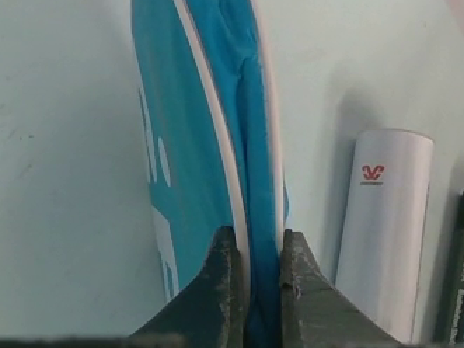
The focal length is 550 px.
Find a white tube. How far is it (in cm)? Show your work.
Location: (379, 258)
Opposite edges: (344, 229), (421, 238)
Size in the image = sqrt((421 - 344)^2 + (238 - 229)^2) = 78 px
Physical size ≈ 6.1 cm
Distance = focal length * physical size / size in the image = 550 * 6.1 / 78 = 43.0 cm
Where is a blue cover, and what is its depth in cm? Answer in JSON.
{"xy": [210, 125], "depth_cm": 13.7}
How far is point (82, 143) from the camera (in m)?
0.314
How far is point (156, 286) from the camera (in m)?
0.346
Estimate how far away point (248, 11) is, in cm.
14.6
